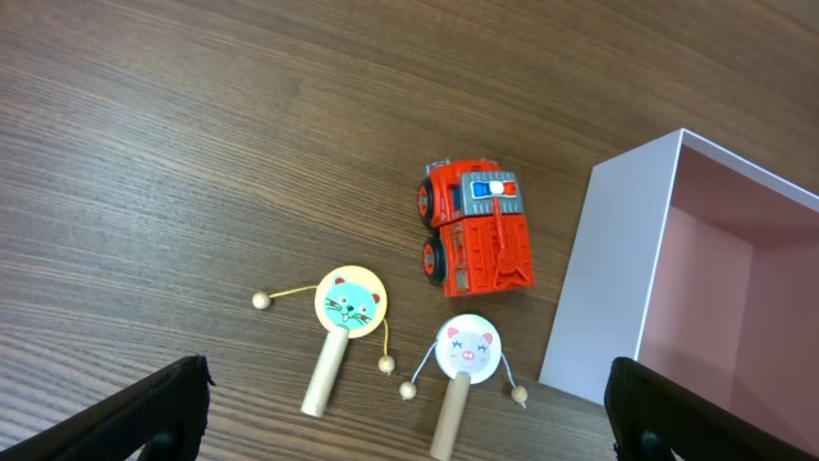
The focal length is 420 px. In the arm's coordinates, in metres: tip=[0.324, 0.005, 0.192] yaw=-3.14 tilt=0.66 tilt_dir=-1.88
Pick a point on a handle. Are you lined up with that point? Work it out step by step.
Handle: at (328, 364)
Going straight down, the gripper lands at: (340, 327)
Offset right in the picture ≈ -0.007 m
Offset up in the picture ≈ -0.023 m
Picture right, in the arm's axes = (cos(yaw), sin(yaw)) = (cos(-3.14), sin(-3.14)) = (-1.000, -0.002)
Picture up, in the arm's axes = (-sin(yaw), cos(yaw)) = (0.002, -1.000)
Move = offset right × picture right + offset up × picture up = -0.007 × (-1.000, -0.002) + (-0.023) × (0.002, -1.000) = (0.007, 0.023) m
New position = tip + move = (0.324, 0.005) + (0.007, 0.023) = (0.331, 0.028) m
Length of the move = √(0.007² + 0.023²) = 0.024 m
Lined up (within 0.02 m)? 0.024 ≥ 0.02, so no
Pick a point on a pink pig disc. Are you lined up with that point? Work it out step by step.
Pink pig disc: at (467, 350)
Going straight down, the gripper lands at: (340, 327)
Offset right in the picture ≈ 0.092 m
Offset up in the picture ≈ -0.016 m
Picture right, in the arm's axes = (cos(yaw), sin(yaw)) = (cos(-3.14), sin(-3.14)) = (-1.000, -0.002)
Picture up, in the arm's axes = (-sin(yaw), cos(yaw)) = (0.002, -1.000)
Move = offset right × picture right + offset up × picture up = 0.092 × (-1.000, -0.002) + (-0.016) × (0.002, -1.000) = (-0.092, 0.016) m
New position = tip + move = (0.324, 0.005) + (-0.092, 0.016) = (0.232, 0.021) m
Length of the move = √((-0.092)² + 0.016²) = 0.093 m
Lined up (within 0.02 m)? 0.093 ≥ 0.02, so no
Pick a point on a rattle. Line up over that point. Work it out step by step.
Rattle: at (351, 293)
Going straight down, the gripper lands at: (340, 327)
Offset right in the picture ≈ 0.007 m
Offset up in the picture ≈ 0.023 m
Picture right, in the arm's axes = (cos(yaw), sin(yaw)) = (cos(-3.14), sin(-3.14)) = (-1.000, -0.002)
Picture up, in the arm's axes = (-sin(yaw), cos(yaw)) = (0.002, -1.000)
Move = offset right × picture right + offset up × picture up = 0.007 × (-1.000, -0.002) + 0.023 × (0.002, -1.000) = (-0.007, -0.023) m
New position = tip + move = (0.324, 0.005) + (-0.007, -0.023) = (0.317, -0.018) m
Length of the move = √((-0.007)² + (-0.023)²) = 0.024 m
Lined up before the move (within 0.02 m)? 0.024 ≥ 0.02, so no
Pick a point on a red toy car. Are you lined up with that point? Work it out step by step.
Red toy car: at (470, 202)
Going straight down, the gripper lands at: (340, 327)
Offset right in the picture ≈ 0.072 m
Offset up in the picture ≈ 0.079 m
Picture right, in the arm's axes = (cos(yaw), sin(yaw)) = (cos(-3.14), sin(-3.14)) = (-1.000, -0.002)
Picture up, in the arm's axes = (-sin(yaw), cos(yaw)) = (0.002, -1.000)
Move = offset right × picture right + offset up × picture up = 0.072 × (-1.000, -0.002) + 0.079 × (0.002, -1.000) = (-0.072, -0.079) m
New position = tip + move = (0.324, 0.005) + (-0.072, -0.079) = (0.252, -0.074) m
Length of the move = √((-0.072)² + (-0.079)²) = 0.107 m
Lined up (within 0.02 m)? 0.107 ≥ 0.02, so no
